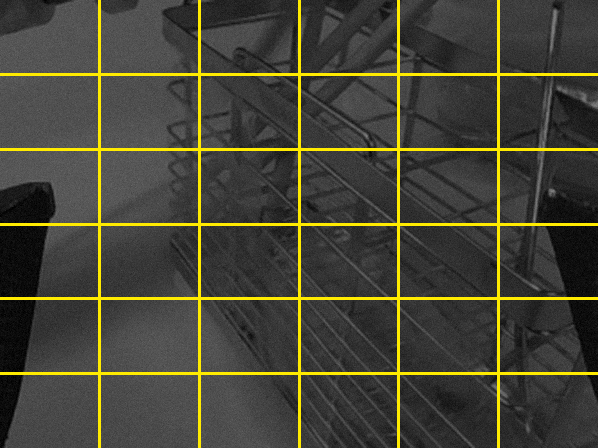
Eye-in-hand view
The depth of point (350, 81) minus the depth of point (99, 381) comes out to -0.055 m.
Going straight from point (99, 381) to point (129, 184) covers 0.163 m.
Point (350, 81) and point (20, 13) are 0.126 m apart.
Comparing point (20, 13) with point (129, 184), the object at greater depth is point (129, 184).
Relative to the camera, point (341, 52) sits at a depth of 0.294 m.
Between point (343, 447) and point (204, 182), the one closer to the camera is point (343, 447).
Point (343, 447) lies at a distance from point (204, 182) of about 0.120 m.
